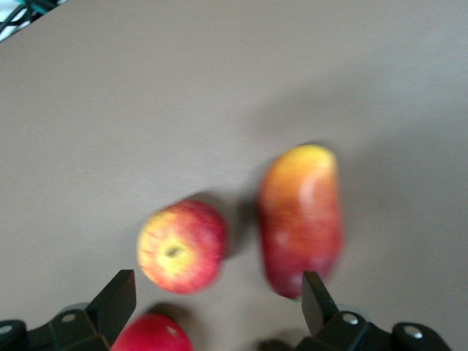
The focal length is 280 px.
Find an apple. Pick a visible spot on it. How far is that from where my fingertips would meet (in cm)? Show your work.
Where the fingertips would meet: at (218, 285), depth ≈ 16.4 cm
Apple: at (180, 248), depth ≈ 20.9 cm
Forward = object depth − fingertip depth = 20.9 − 16.4 = 4.5 cm
Right of the fingertips ≈ -3.1 cm
Down from the fingertips ≈ -1.0 cm
Total distance = √(forward² + right² + down²) = √(4.5² + (-3.1)² + (-1.0)²) = 5.6 cm
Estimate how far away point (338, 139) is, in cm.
24.6
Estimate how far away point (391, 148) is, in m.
0.241
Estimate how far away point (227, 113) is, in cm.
25.7
